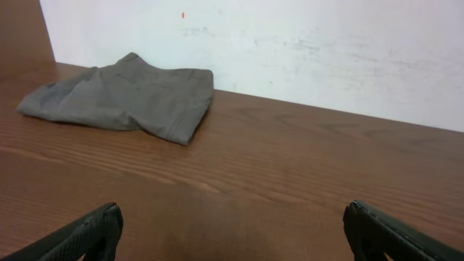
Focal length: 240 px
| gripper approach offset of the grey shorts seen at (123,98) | 14.4 in |
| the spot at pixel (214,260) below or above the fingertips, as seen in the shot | Below |
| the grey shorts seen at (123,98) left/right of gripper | Left |
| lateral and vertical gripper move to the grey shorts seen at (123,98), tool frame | 8.4 in to the left / 2.8 in down |
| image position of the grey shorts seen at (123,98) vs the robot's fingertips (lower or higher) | Higher |
